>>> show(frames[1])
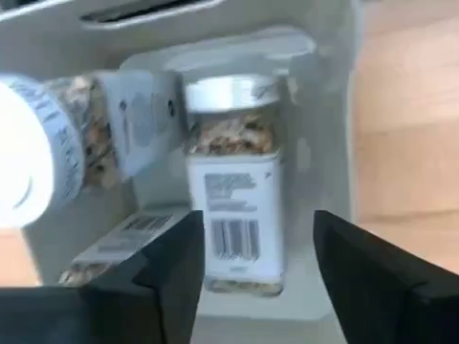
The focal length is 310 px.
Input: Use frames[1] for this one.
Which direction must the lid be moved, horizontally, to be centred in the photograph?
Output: right
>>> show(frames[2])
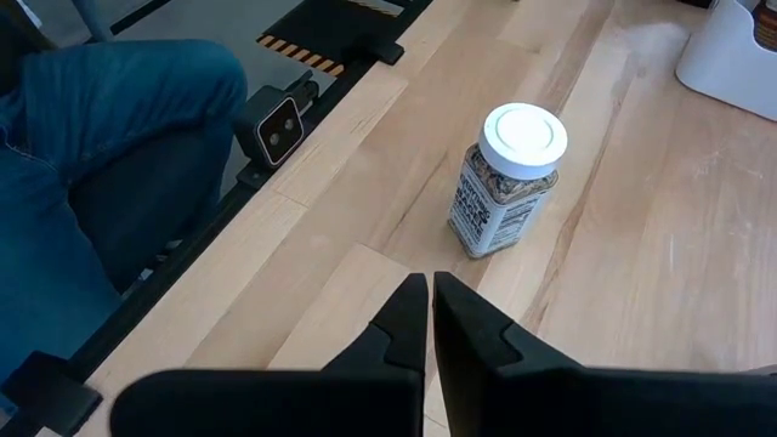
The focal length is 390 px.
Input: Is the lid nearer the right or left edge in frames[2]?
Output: right
